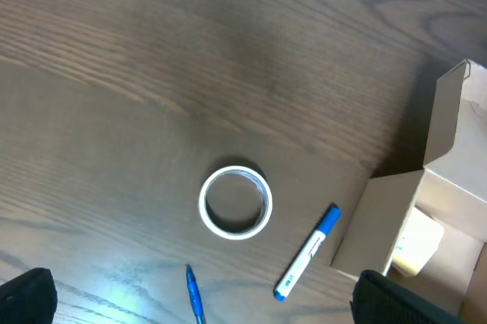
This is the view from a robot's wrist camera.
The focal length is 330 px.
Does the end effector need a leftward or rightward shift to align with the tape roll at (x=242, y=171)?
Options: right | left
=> right
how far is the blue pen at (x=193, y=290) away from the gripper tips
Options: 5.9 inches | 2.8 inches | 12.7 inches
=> 12.7 inches
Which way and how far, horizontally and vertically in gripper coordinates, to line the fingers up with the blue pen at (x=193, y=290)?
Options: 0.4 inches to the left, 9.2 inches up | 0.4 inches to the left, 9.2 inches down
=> 0.4 inches to the left, 9.2 inches down
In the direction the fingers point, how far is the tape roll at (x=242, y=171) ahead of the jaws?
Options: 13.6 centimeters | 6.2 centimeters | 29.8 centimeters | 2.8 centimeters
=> 29.8 centimeters
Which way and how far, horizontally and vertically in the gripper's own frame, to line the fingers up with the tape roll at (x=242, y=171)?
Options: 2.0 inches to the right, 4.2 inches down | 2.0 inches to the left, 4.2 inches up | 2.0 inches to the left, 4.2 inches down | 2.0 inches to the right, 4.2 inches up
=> 2.0 inches to the right, 4.2 inches down
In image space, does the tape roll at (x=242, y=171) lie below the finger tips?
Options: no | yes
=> no
